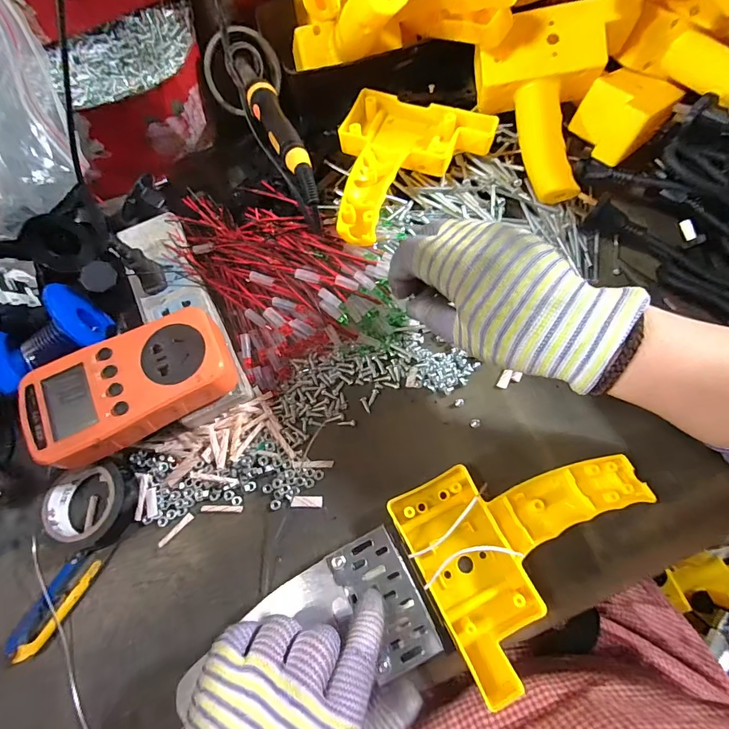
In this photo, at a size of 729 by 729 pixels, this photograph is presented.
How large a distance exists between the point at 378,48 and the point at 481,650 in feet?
1.624

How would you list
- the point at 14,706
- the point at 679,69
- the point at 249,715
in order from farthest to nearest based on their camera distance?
the point at 679,69, the point at 14,706, the point at 249,715

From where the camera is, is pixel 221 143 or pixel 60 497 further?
pixel 221 143

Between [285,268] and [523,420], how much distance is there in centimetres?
21.8

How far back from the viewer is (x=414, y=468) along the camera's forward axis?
11.96 inches

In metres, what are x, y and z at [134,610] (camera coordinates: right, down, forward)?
(-0.157, 0.168, 0.275)

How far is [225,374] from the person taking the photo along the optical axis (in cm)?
26.9

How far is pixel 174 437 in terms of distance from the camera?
303 millimetres

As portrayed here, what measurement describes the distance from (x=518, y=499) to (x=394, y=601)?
0.346 ft

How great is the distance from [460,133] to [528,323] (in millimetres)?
219

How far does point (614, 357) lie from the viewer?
209 millimetres

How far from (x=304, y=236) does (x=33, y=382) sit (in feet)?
0.700

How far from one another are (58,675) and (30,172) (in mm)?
339

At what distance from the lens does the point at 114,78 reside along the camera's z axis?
35.6 centimetres

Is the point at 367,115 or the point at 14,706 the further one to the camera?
the point at 367,115

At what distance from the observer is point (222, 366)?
10.42 inches

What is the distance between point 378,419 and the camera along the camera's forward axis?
1.039 feet

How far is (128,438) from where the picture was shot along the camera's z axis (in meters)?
0.263

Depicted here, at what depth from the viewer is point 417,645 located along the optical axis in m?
0.240

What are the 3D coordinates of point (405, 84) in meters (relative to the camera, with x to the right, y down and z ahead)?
(0.040, -0.270, 0.389)

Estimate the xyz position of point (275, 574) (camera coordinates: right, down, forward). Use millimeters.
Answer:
(-61, 145, 279)

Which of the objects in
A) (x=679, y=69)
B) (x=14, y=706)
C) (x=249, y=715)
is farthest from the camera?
(x=679, y=69)
